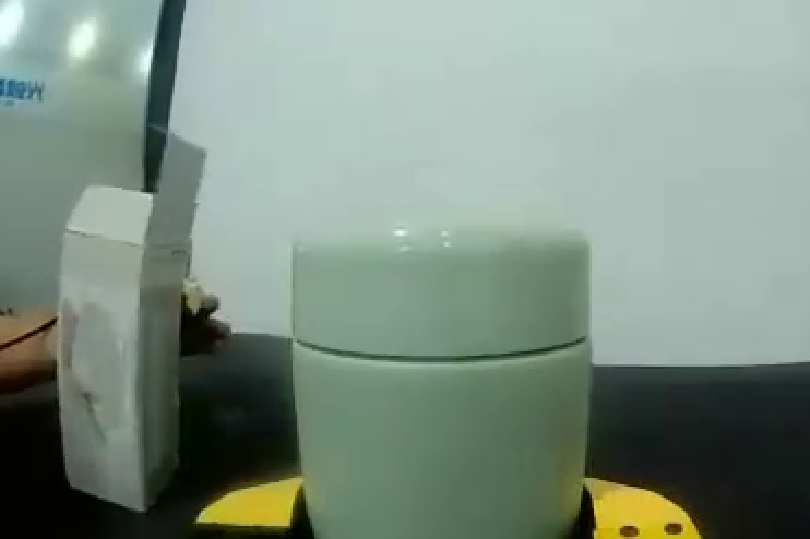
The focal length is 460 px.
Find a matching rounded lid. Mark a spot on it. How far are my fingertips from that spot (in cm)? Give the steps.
Where the fingertips would meet: pixel (489, 459), depth ≈ 12.8 cm
Matching rounded lid: pixel (402, 293), depth ≈ 6.5 cm
Ahead = object depth - fingertip depth = 6.5 - 12.8 = -6.3 cm
Right of the fingertips ≈ -1.8 cm
Down from the fingertips ≈ -5.2 cm
Total distance = sqrt(ahead^2 + right^2 + down^2) = sqrt((-6.3)^2 + (-1.8)^2 + (-5.2)^2) = 8.4 cm
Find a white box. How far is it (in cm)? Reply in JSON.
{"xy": [127, 252], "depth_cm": 20.4}
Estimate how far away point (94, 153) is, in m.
0.771
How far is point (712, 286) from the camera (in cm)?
51.9
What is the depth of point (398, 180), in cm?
68.5
